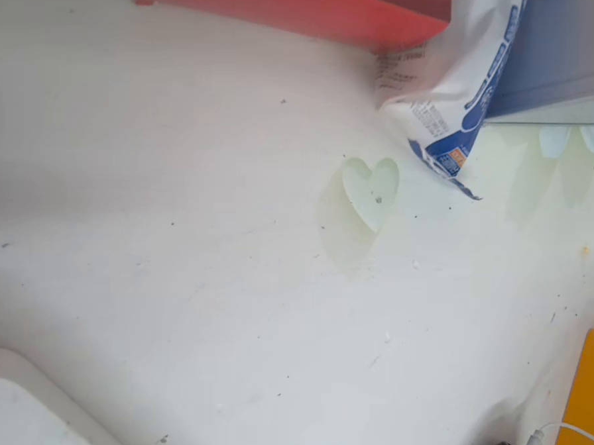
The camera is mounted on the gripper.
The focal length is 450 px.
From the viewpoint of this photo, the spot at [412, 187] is 22 centimeters away.
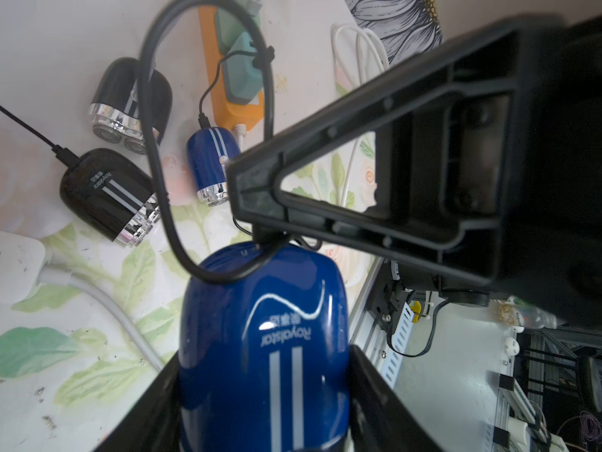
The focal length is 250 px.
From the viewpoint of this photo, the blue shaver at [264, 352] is 7 centimeters away.
